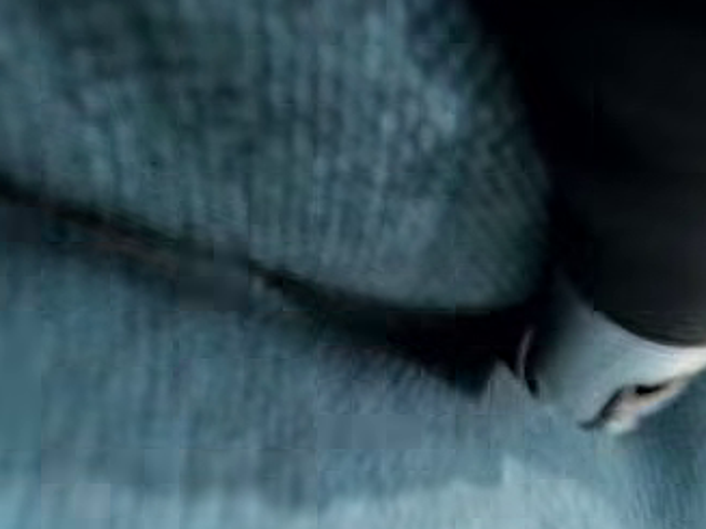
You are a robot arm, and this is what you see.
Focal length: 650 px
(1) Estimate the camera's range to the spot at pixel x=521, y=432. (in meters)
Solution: 0.104 m.
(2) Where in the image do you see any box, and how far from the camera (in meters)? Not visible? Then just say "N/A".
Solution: N/A
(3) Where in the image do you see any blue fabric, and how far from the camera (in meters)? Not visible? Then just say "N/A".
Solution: x=197, y=517, 0.078 m
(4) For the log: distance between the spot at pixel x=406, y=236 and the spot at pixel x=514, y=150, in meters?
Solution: 0.017 m.
